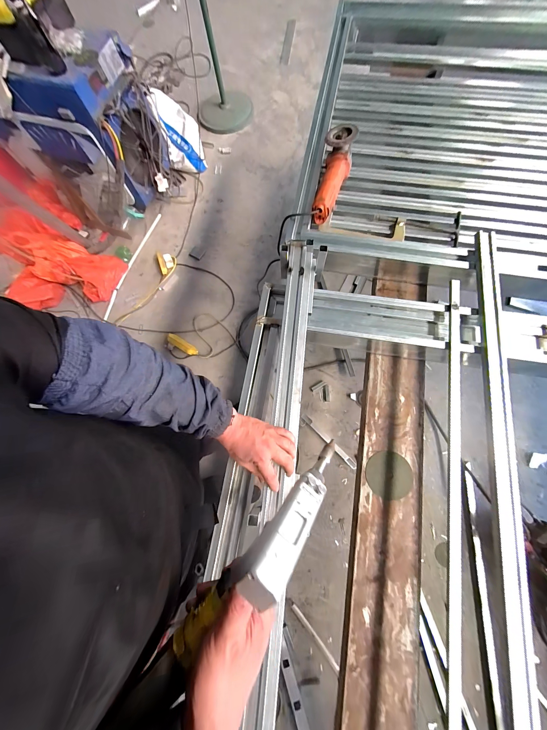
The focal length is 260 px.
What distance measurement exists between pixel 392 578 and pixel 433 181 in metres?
1.088

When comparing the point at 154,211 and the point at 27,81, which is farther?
the point at 154,211

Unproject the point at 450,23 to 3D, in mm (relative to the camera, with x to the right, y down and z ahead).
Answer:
(654, -1266, 971)

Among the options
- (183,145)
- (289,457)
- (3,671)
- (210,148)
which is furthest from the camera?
(210,148)

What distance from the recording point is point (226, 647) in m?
0.238

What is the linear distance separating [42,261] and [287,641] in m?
2.145

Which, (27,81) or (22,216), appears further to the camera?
(22,216)

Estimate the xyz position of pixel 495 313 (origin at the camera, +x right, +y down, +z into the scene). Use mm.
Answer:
(553, -128, 655)

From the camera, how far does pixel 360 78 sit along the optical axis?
3.162 ft

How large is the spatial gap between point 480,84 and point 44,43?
64.52 inches

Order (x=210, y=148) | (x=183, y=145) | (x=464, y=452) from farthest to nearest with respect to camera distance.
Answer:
1. (x=210, y=148)
2. (x=183, y=145)
3. (x=464, y=452)

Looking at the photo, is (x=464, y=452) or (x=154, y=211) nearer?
(x=464, y=452)

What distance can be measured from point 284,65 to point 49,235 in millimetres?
2039

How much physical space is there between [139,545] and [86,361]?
0.204m

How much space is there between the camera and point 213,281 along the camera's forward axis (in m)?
1.563

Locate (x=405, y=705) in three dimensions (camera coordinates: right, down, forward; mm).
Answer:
(266, 684, 528)

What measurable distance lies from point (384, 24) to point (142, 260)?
1525mm

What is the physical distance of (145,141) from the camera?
1.429 metres

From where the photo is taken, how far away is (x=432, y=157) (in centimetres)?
83.5

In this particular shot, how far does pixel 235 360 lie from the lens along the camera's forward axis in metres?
1.445

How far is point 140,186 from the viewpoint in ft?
5.161

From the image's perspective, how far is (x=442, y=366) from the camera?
4.364ft

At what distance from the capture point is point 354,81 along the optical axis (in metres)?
0.955
